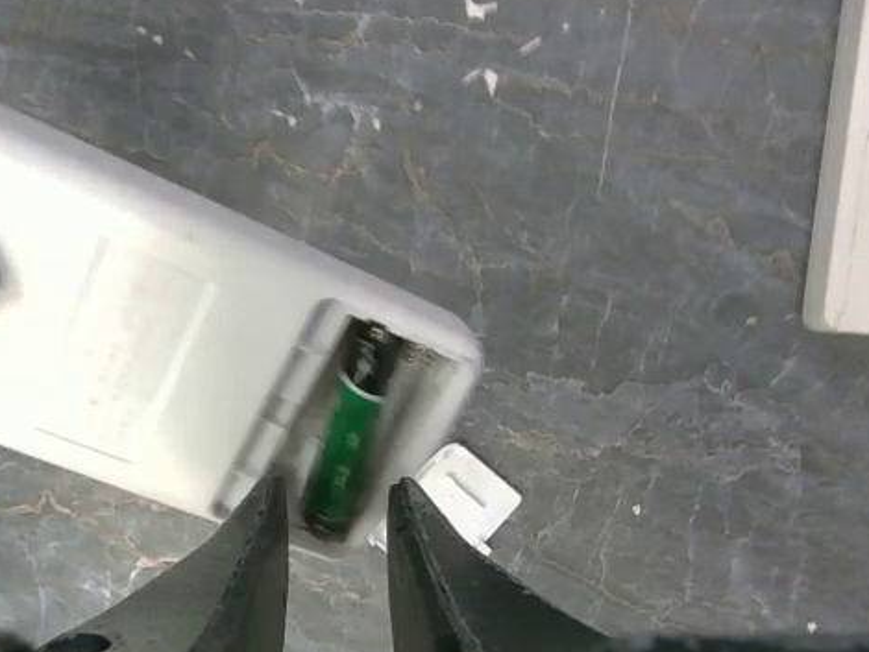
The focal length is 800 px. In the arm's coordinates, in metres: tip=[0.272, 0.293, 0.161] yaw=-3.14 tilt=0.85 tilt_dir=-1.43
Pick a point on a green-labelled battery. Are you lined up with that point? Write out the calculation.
Green-labelled battery: pixel (335, 484)
Going straight down, the gripper lands at: (336, 493)
Error right in the picture ≈ 0.000 m
Error up in the picture ≈ 0.002 m
Picture right, in the arm's axes = (cos(yaw), sin(yaw)) = (cos(-3.14), sin(-3.14)) = (-1.000, -0.002)
Picture up, in the arm's axes = (-sin(yaw), cos(yaw)) = (0.002, -1.000)
Move = error right × picture right + error up × picture up = 0.000 × (-1.000, -0.002) + 0.002 × (0.002, -1.000) = (0.000, -0.002) m
New position = tip + move = (0.272, 0.293) + (0.000, -0.002) = (0.272, 0.291) m
Distance to move = √(0.000² + (-0.002)²) = 0.002 m
Lined up (within 0.02 m)? 0.002 < 0.02, so yes
